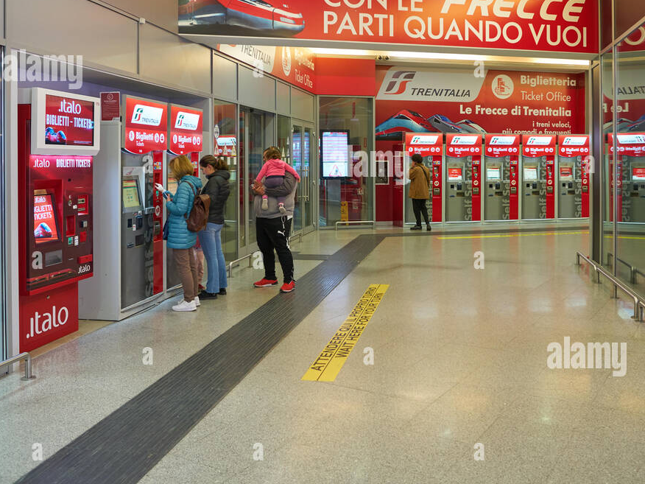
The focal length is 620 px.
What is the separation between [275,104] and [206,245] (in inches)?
167

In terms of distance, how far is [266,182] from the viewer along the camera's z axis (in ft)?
22.1

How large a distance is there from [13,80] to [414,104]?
10940 mm

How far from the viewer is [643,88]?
543 cm

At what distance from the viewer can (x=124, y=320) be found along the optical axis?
5760mm

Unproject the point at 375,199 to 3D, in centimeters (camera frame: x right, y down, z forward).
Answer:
(117, -95, 1358)

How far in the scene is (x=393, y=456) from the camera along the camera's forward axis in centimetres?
298

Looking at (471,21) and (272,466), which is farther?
(471,21)

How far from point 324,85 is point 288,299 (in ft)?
24.9

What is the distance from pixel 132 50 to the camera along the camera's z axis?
5.68m

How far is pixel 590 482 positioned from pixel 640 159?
4.04 metres

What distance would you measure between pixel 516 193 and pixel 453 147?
1.88m

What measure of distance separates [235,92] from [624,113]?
481 centimetres

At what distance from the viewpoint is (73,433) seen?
340 cm

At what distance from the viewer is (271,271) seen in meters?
7.17

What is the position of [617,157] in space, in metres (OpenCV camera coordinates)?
(3.17, -0.91, 6.40)

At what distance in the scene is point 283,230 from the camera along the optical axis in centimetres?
690

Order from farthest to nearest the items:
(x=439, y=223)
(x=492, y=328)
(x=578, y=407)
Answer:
1. (x=439, y=223)
2. (x=492, y=328)
3. (x=578, y=407)

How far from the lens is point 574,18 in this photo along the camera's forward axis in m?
6.88

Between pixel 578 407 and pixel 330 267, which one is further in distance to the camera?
pixel 330 267

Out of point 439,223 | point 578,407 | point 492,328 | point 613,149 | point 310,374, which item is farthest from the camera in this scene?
point 439,223

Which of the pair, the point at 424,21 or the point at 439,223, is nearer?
the point at 424,21

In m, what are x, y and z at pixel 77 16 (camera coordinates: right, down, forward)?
(-1.91, -1.77, 4.89)
